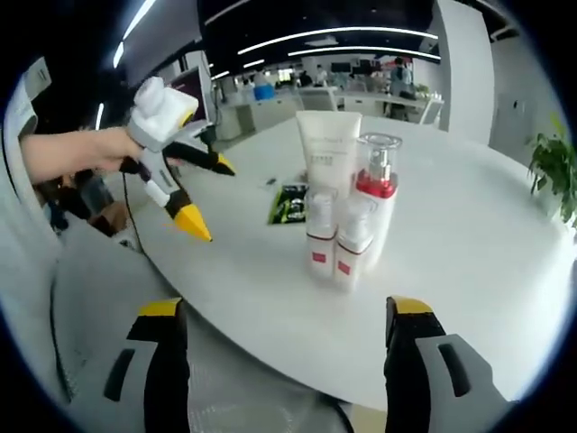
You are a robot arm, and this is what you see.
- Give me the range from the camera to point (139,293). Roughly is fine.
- 10 inches.
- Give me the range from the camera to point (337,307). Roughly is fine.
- 8 inches.
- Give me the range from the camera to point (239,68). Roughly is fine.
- 147 inches.
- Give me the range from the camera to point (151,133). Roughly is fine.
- 6 inches.
